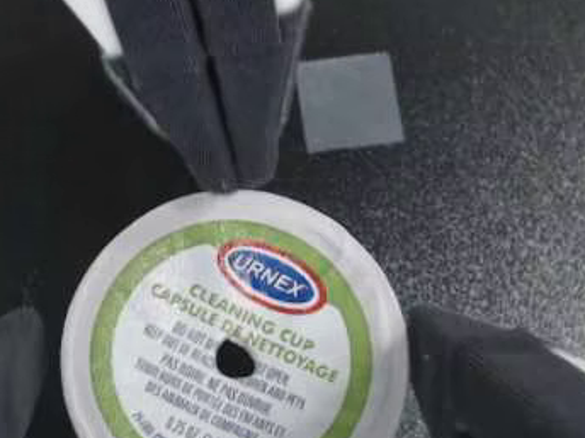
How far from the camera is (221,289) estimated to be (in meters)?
0.151

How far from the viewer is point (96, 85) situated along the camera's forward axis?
0.197 meters

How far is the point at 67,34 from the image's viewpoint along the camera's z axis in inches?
7.82

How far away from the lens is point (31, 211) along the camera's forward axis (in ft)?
0.626

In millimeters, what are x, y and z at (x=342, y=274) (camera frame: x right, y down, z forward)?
(7, 8, 152)

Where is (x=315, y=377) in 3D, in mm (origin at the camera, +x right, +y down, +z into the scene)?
(3, 22, 148)

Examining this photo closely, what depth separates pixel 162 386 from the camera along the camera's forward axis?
146mm

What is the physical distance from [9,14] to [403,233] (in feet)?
0.271

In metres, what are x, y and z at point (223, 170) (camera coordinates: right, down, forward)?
(-0.010, -0.007, 0.152)

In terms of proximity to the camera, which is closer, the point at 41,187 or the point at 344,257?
the point at 344,257

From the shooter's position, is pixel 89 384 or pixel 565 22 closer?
pixel 89 384

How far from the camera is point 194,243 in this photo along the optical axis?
0.499 feet

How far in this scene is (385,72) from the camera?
0.661 ft

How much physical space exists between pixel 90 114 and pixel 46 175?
14 millimetres

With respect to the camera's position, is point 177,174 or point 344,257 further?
point 177,174

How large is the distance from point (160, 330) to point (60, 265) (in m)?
0.047

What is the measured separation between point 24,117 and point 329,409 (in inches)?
3.31

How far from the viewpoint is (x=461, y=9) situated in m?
0.207

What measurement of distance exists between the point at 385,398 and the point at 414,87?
73 mm

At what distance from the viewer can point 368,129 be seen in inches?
7.83
